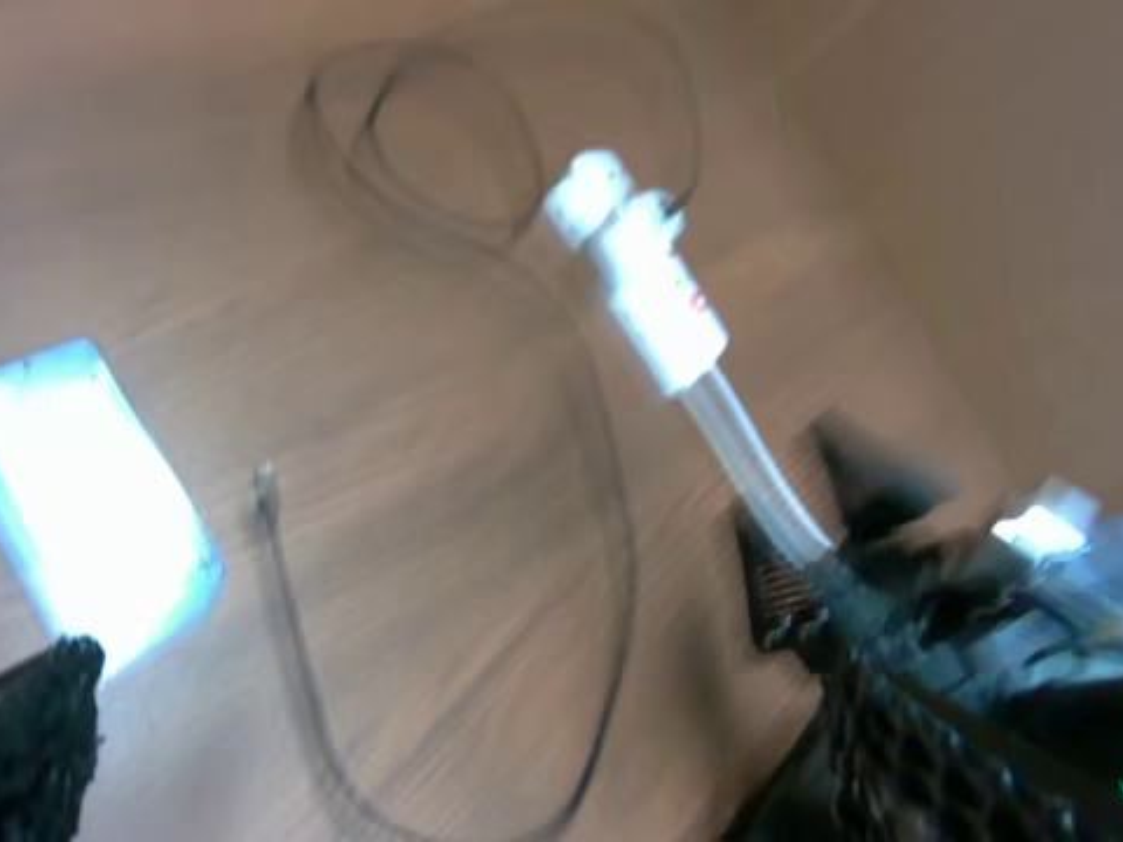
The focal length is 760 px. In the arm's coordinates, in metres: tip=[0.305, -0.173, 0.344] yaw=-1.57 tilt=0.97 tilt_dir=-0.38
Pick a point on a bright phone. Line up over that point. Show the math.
Bright phone: at (83, 497)
Spot straight below the gripper: (133, 734)
Error right in the image ≈ -0.046 m
Error up in the image ≈ 0.115 m
Image right, in the arm's axes = (cos(yaw), sin(yaw)) = (cos(-1.57), sin(-1.57)) = (0.001, -1.000)
Image up, in the arm's axes = (-sin(yaw), cos(yaw)) = (1.000, 0.001)
Move = error right · image right + error up · image up = -0.046 · (0.001, -1.000) + 0.115 · (1.000, 0.001) = (0.115, 0.046) m
Goal = tip + move = (0.305, -0.173) + (0.115, 0.046) = (0.420, -0.127) m
Distance to move = √(0.115² + 0.046²) = 0.124 m
Lined up already (within 0.02 m)? 0.124 ≥ 0.02, so no
